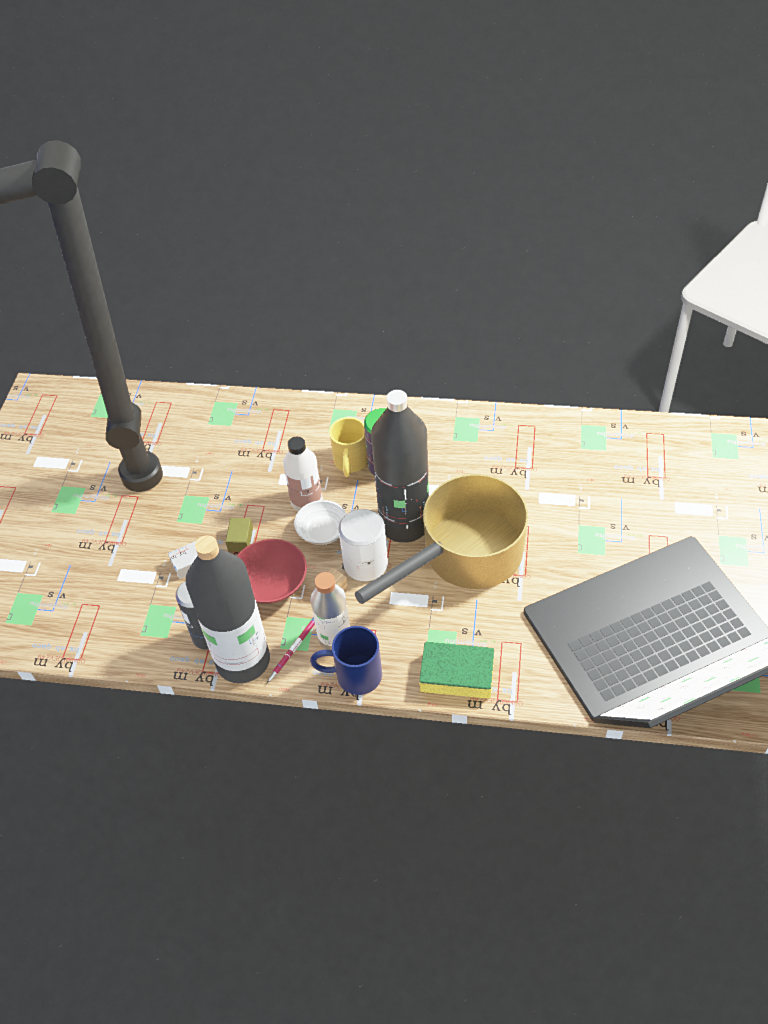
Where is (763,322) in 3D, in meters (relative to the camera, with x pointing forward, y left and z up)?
(2.679, -0.977, 0.488)

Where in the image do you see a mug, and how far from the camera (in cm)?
(348,445), 182.3 cm

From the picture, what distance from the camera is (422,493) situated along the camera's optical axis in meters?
1.697

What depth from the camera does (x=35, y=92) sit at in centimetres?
442.7

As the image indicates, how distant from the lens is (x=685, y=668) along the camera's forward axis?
5.221ft

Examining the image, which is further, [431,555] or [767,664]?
[431,555]

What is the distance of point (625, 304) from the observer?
3.423 meters

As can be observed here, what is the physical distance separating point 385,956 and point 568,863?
451 mm

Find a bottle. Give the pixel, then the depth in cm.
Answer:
[328, 609], 156.5 cm

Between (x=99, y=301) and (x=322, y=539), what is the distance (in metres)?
0.536

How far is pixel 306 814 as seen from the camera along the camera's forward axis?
7.935 ft

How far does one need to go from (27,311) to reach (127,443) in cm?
202.5

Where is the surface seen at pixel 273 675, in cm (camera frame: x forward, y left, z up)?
(162.7, 17.3, -25.6)

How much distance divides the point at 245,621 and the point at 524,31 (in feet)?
12.604

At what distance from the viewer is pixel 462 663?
1591 millimetres

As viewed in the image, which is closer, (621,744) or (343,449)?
(343,449)

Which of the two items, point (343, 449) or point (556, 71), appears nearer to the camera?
point (343, 449)

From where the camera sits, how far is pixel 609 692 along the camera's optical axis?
1.572 m

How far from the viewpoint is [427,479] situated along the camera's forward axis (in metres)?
1.694
